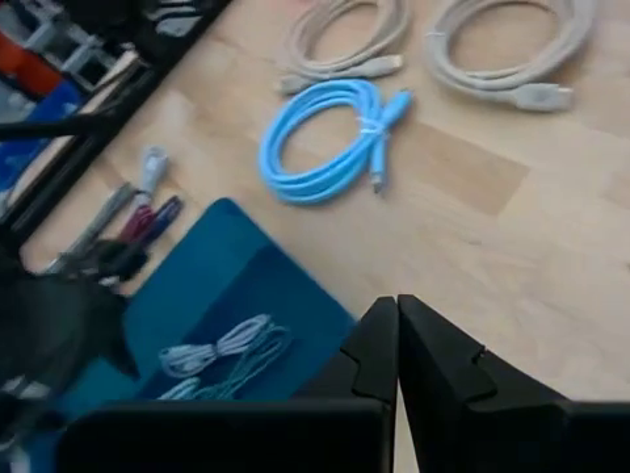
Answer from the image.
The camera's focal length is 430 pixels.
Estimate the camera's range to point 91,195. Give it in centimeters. 62.7 centimetres
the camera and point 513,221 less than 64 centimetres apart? Yes
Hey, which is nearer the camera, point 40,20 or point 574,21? Point 574,21
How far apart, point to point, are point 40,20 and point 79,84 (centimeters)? 29.5 centimetres
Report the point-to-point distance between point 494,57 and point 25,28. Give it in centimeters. 223.9 centimetres
